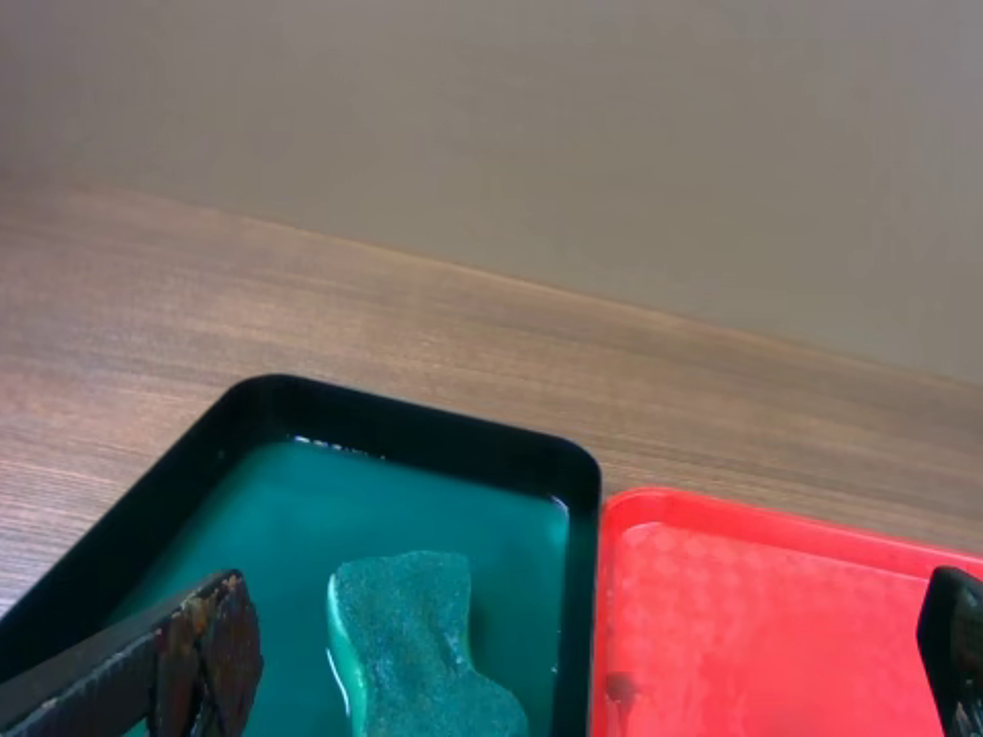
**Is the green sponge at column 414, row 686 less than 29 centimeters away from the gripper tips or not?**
yes

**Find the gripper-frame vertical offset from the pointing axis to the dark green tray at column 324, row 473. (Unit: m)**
down by 0.121 meters

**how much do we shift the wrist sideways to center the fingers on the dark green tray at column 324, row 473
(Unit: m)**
left by 0.135 meters

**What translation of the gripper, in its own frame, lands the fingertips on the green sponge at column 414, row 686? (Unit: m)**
left by 0.060 meters, down by 0.124 meters, forward by 0.084 meters

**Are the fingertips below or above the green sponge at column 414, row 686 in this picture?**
above

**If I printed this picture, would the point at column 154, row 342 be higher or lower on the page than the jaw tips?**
higher

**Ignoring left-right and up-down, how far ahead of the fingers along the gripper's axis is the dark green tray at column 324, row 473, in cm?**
20.5 centimeters

